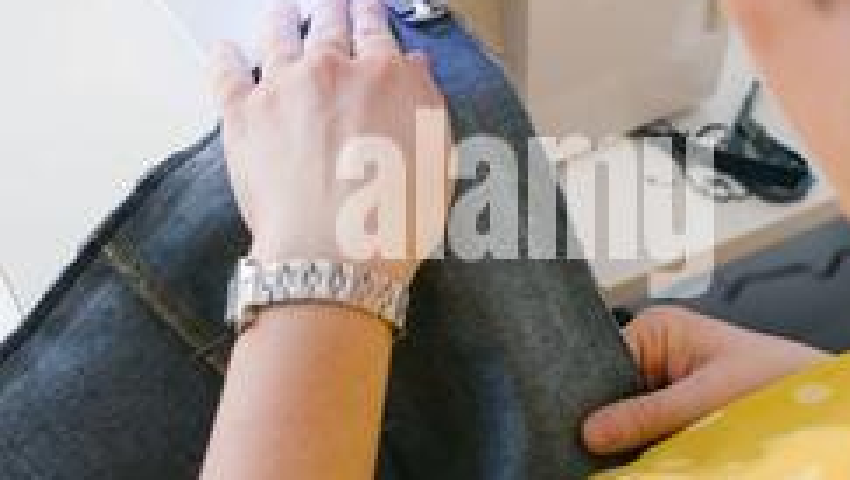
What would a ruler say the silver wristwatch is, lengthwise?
62 millimeters
